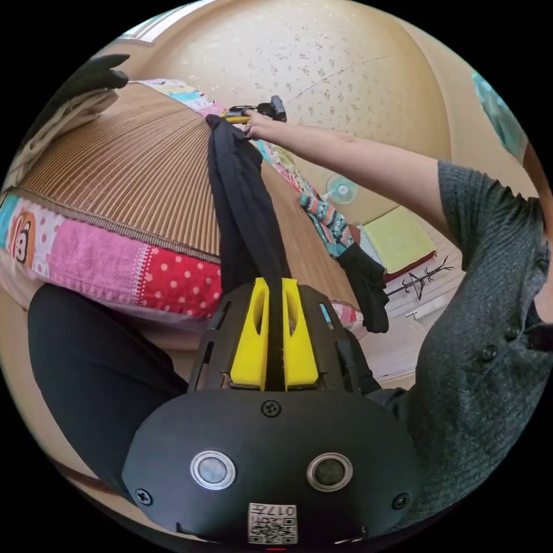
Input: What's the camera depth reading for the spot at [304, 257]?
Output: 58.9 cm
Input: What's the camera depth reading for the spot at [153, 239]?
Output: 18.4 cm
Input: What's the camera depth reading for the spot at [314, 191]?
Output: 201.7 cm
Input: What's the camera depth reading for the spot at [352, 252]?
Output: 108.8 cm
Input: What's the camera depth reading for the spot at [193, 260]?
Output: 22.6 cm
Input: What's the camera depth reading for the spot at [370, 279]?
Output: 106.5 cm
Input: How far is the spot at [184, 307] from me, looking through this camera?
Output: 21.7 cm
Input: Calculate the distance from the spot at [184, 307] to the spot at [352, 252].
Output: 112.6 cm
